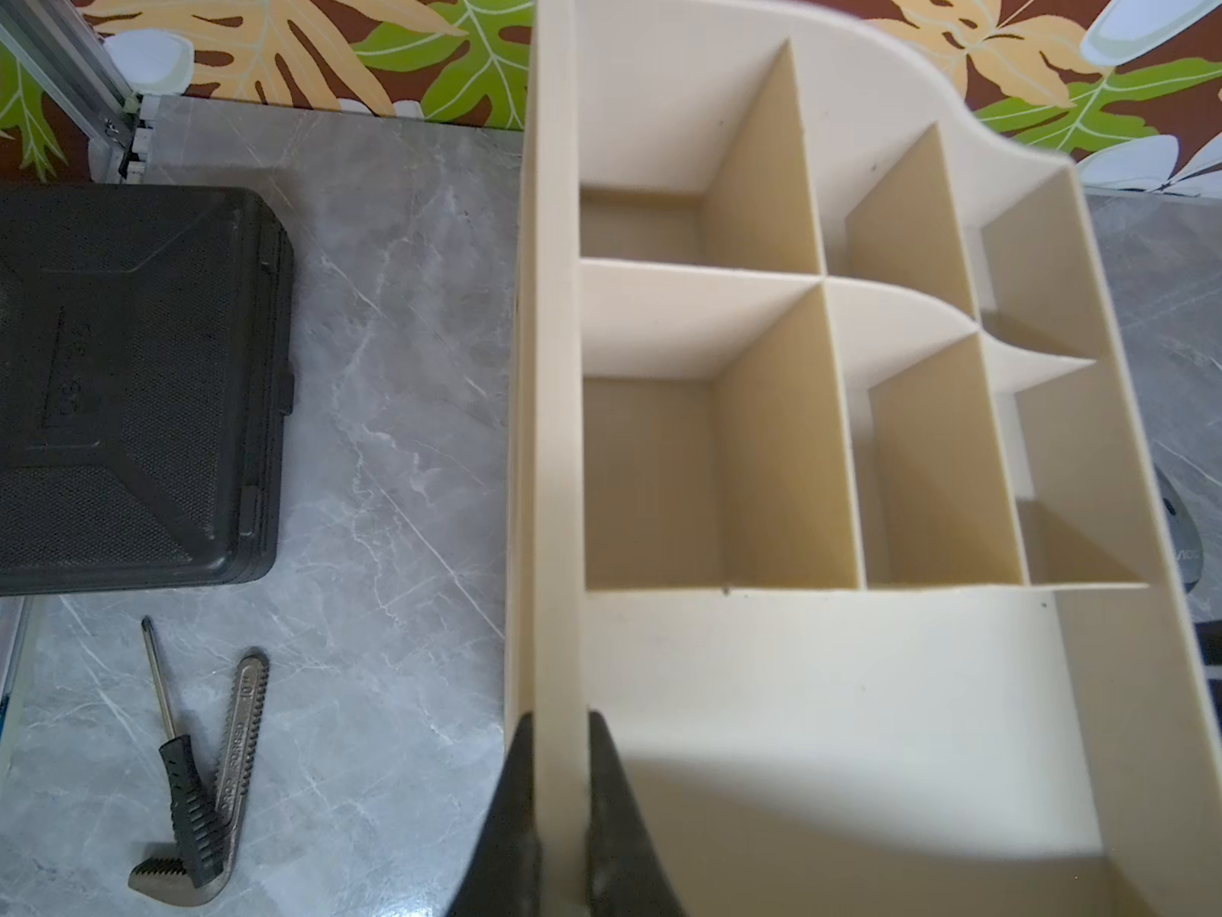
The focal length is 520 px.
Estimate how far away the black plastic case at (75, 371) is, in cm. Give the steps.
Real size ≈ 22.8 cm
Opposite edges: (71, 591), (80, 184)
Apparent size = √((80 - 71)² + (591 - 184)²) = 407 px
Distance from the camera = focal length · real size / apparent size = 520 · 22.8 / 407 = 29.1 cm
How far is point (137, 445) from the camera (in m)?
0.284
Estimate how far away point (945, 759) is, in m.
0.148
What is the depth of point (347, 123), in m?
0.417
